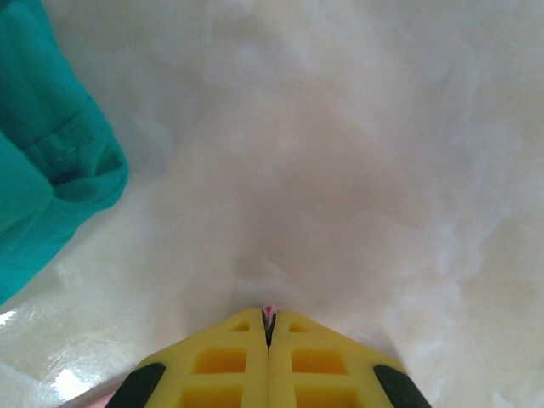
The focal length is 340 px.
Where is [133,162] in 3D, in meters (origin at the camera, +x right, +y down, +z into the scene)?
(-0.034, -0.011, 0.085)

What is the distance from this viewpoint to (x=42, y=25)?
0.064 m

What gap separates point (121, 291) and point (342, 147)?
72 millimetres

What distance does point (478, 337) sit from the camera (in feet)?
0.363

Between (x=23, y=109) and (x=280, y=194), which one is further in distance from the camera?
(x=280, y=194)

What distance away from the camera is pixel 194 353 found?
6.9cm

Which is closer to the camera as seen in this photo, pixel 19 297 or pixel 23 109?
pixel 23 109

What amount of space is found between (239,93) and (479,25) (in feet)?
0.239

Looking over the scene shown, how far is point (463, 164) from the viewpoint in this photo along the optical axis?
101mm

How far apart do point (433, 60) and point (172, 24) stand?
0.237 ft

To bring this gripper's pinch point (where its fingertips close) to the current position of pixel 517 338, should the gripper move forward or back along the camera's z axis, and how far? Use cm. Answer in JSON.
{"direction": "forward", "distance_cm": 2.0}

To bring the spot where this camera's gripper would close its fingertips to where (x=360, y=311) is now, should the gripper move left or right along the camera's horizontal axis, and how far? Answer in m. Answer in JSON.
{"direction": "right", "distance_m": 0.028}

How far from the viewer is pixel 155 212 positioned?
0.288 ft

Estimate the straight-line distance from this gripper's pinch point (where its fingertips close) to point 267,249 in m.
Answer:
0.022

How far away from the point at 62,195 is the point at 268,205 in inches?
1.93

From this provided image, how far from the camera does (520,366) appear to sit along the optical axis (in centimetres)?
11.5

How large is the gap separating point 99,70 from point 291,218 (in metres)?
0.062

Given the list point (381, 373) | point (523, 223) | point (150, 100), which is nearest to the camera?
point (381, 373)

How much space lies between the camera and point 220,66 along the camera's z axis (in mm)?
86

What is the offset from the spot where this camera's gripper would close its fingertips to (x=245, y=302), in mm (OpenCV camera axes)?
(-7, -7, 2)

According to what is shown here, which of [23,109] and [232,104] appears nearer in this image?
[23,109]

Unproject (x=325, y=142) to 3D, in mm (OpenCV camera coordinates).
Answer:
(16, -18, 93)

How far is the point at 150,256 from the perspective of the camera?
89 millimetres

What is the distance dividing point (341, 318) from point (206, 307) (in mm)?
41

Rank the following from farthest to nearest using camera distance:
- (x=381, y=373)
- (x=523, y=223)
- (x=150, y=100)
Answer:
(x=523, y=223), (x=150, y=100), (x=381, y=373)

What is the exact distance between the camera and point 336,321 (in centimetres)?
10.1

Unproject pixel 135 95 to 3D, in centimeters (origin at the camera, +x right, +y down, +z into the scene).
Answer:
(-3.3, -2.8, 8.3)
